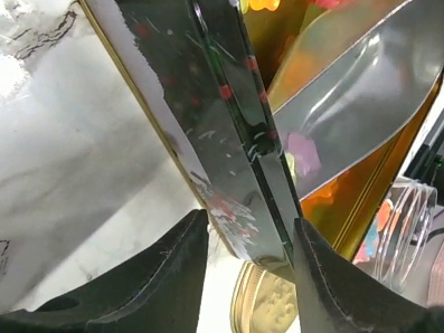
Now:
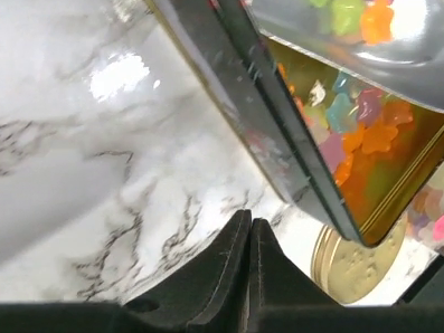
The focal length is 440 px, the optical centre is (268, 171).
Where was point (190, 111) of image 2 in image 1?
[84, 174]
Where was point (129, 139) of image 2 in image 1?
[3, 224]
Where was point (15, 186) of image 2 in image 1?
out of view
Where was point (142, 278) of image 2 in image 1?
out of view
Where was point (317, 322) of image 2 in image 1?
on the gripper
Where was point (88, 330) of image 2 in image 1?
on the gripper
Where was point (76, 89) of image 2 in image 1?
out of view
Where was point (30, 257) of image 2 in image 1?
out of view
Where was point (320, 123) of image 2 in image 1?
hidden
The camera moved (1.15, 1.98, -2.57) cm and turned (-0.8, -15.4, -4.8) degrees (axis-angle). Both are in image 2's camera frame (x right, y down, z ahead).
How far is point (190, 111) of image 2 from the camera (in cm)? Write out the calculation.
Match in image 1: (84, 174)
Lens distortion: small
Corrected for the turn = (84, 174) rotated by (0.8, 15.4, 4.8) degrees = (212, 158)
Disparity in y = 158 − 111 = 47 px
Pixels from centre = 158 − 171 = -13 px
Depth = (focal length × move down − pixels from centre × move ahead) ÷ disparity = (440 × 1.98 − (-13) × (-2.57)) ÷ 47 = (871.2 − 33.41) ÷ 47 = 837.79 ÷ 47 = 17.8 cm
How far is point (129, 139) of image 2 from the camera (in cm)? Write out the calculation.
Match in image 1: (3, 224)
Lens distortion: small
Corrected for the turn = (3, 224) rotated by (0.8, 15.4, 4.8) degrees = (142, 197)
Disparity in y = 197 − 139 = 58 px
Pixels from centre = 197 − 171 = 26 px
Depth = (focal length × move down − pixels from centre × move ahead) ÷ disparity = (440 × 1.98 − 26 × (-2.57)) ÷ 58 = (871.2 − (-66.82)) ÷ 58 = 938.02 ÷ 58 = 16.2 cm
